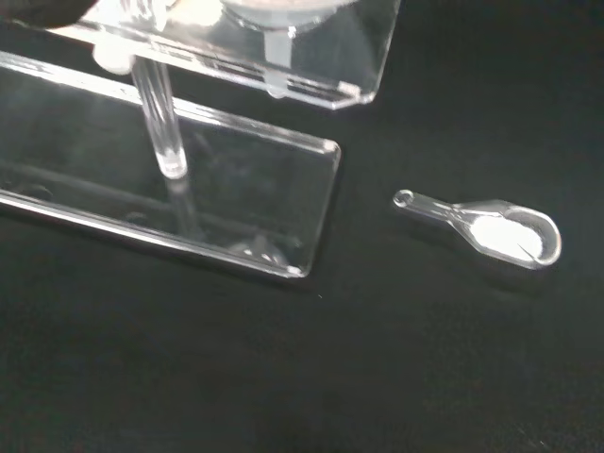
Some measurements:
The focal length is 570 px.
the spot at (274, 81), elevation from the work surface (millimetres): 178
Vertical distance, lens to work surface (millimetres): 338
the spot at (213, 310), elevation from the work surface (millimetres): 0
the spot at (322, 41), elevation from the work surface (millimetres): 183
